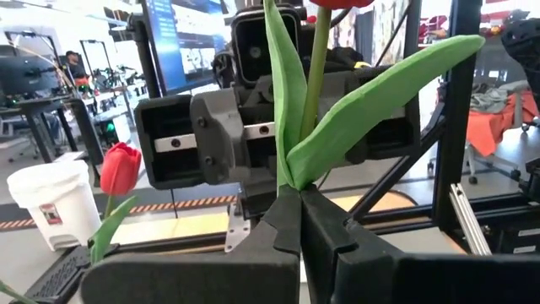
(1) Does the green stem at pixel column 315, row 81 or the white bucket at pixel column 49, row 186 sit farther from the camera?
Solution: The white bucket.
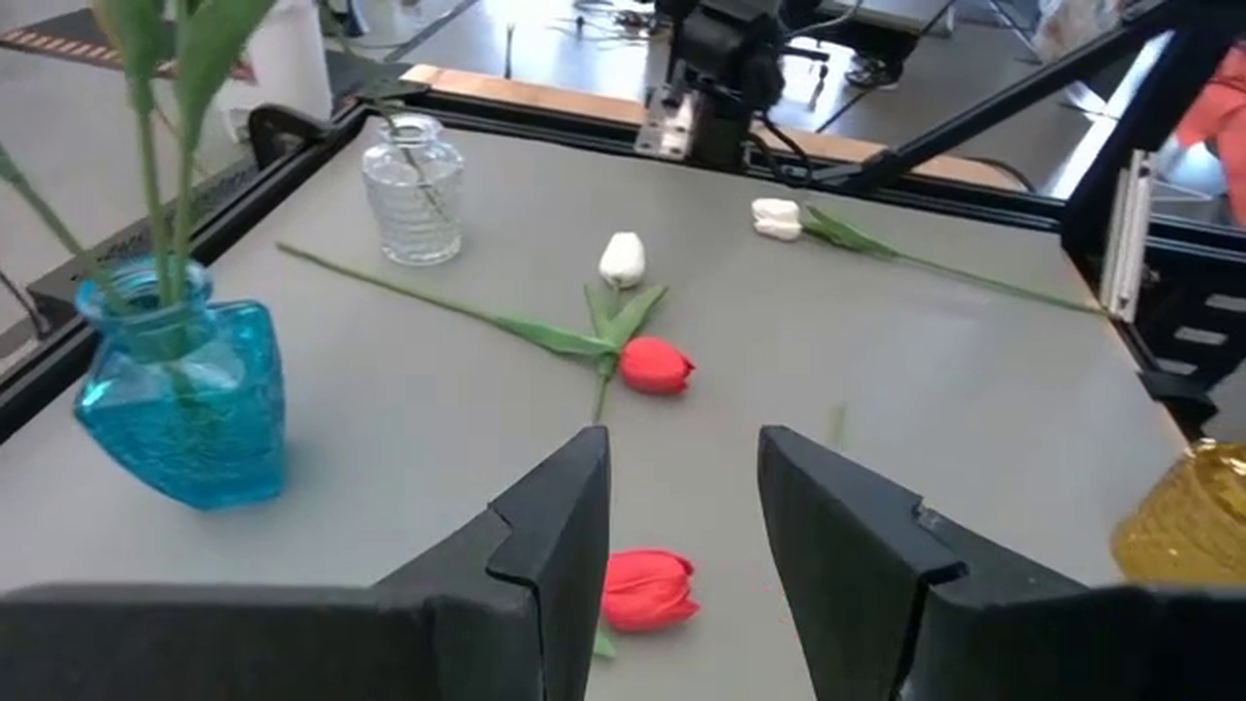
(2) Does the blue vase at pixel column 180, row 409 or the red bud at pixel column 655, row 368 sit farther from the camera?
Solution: The red bud.
